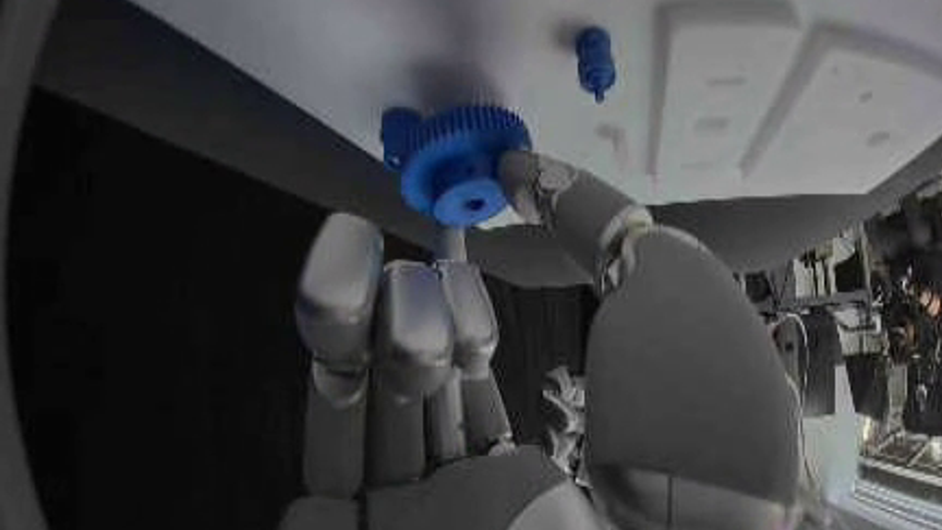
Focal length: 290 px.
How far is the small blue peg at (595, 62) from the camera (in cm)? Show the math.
Actual size ~ 2.3 cm
Opposite edges: (590, 27), (601, 100)
Size in the image = sqrt((601 - 590)**2 + (100 - 27)**2) = 74 px
Depth = focal length * actual size / size in the image = 290 * 2.3 / 74 = 9.0 cm
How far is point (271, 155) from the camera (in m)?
0.163
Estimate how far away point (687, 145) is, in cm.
13.8
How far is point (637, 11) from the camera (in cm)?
7.9
